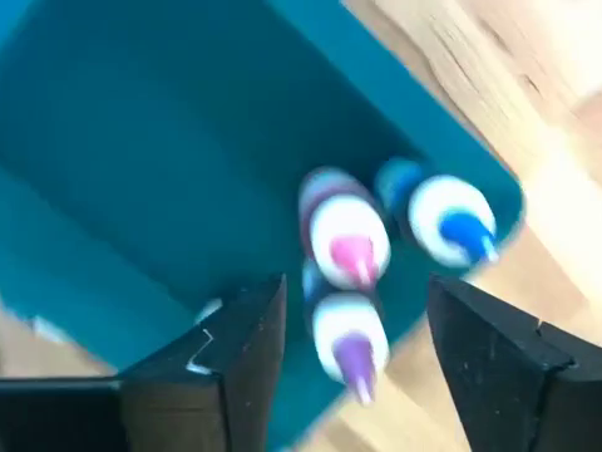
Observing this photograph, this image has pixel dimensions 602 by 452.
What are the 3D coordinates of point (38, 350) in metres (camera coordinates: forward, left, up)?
(0.268, 0.166, -0.079)

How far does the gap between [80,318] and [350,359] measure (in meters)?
0.141

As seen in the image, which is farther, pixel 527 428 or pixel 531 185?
pixel 531 185

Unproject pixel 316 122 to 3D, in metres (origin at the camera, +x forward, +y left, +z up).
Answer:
(0.231, -0.009, 0.058)

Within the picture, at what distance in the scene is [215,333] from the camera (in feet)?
0.239

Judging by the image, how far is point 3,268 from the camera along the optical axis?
19.7 centimetres

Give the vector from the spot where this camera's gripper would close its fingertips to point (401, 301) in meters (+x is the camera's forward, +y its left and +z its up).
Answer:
(0.096, -0.034, -0.020)

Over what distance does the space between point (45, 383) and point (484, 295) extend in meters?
0.078

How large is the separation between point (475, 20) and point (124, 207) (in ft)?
0.736

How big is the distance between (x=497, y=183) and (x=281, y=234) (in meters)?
0.123

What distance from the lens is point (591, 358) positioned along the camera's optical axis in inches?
2.32

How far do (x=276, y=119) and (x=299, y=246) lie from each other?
0.247ft

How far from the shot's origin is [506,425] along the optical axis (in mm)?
67

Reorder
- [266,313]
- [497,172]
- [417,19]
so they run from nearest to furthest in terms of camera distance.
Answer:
[266,313], [497,172], [417,19]

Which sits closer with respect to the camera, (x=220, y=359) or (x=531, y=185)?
(x=220, y=359)

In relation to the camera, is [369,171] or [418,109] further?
[369,171]

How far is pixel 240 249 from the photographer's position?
0.250m

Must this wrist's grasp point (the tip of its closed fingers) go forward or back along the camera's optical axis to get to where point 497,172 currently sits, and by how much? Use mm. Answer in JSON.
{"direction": "forward", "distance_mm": 66}

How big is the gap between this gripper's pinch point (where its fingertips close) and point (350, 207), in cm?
4.8

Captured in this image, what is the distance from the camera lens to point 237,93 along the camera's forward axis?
0.228 meters

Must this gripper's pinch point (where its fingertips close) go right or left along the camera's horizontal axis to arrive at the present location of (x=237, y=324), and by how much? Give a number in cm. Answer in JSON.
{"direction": "left", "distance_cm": 2.9}

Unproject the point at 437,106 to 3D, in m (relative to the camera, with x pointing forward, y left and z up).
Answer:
(0.168, -0.057, 0.050)

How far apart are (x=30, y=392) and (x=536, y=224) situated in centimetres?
27.0

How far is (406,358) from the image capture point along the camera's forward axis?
0.269 metres

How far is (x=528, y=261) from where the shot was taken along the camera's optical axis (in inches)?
9.91

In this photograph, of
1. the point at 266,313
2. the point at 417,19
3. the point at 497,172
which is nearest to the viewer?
the point at 266,313

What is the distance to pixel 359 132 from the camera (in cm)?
23.2
